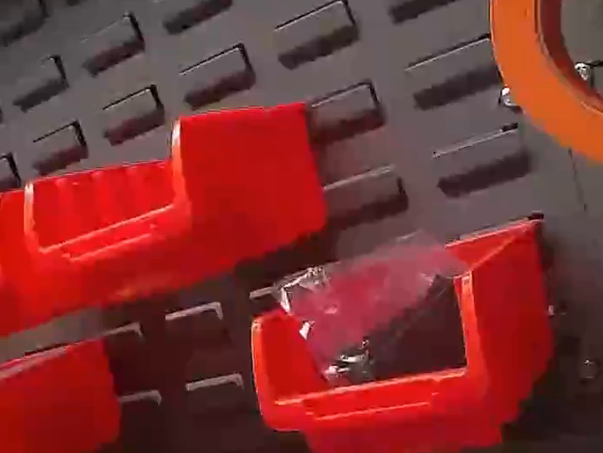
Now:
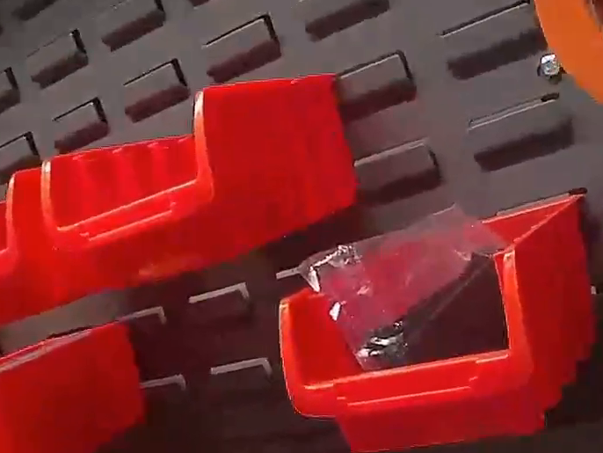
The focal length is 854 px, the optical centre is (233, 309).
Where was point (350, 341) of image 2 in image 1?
[318, 359]
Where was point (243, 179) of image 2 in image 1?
[218, 202]
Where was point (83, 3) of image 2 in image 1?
[64, 29]
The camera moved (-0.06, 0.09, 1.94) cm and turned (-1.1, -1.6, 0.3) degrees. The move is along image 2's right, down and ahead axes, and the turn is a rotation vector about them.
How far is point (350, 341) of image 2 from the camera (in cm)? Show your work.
Match in image 1: (318, 359)
Lens distortion: small
With the camera's turn undone = (318, 359) rotated by (1.1, 1.6, -0.3) degrees = (342, 342)
Parallax in x = 342 - 350 = -8 px, too small to triangulate
Estimated depth ≈ 36.7 cm
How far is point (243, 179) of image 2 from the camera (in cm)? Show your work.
Match in image 1: (218, 202)
Lens distortion: small
With the camera's turn undone = (218, 202) rotated by (1.1, 1.6, -0.3) degrees = (241, 185)
Parallax in y = 185 - 179 = 6 px, too small to triangulate
Estimated depth ≈ 38.1 cm
